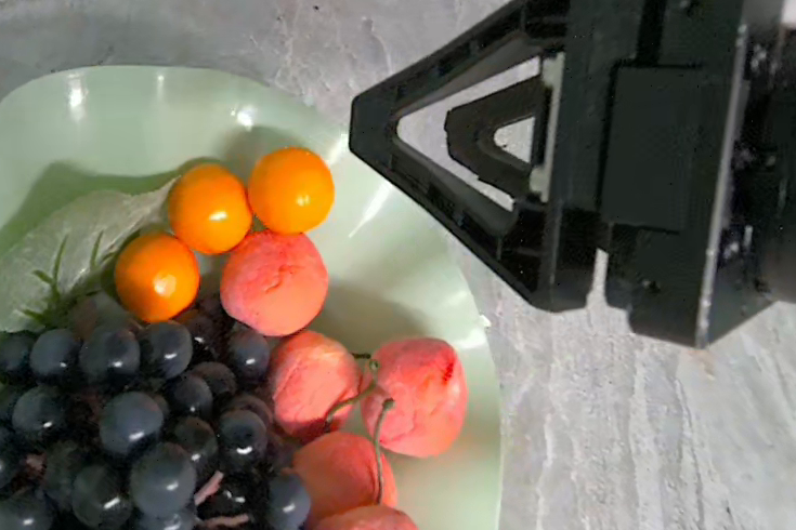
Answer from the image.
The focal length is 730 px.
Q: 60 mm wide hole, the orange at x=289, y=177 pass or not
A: yep
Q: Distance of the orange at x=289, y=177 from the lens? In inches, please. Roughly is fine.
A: It's 11 in away.
